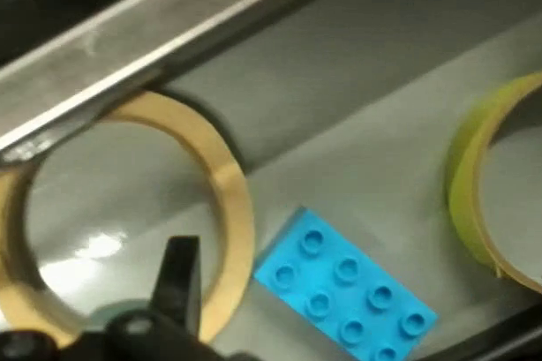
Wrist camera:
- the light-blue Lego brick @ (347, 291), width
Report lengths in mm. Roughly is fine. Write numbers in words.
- Thirty-one millimetres.
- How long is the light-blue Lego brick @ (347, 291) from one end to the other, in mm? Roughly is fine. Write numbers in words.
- Sixty-five millimetres.
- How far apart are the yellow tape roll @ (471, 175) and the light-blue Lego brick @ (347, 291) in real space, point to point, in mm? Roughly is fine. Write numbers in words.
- Fifty-nine millimetres.
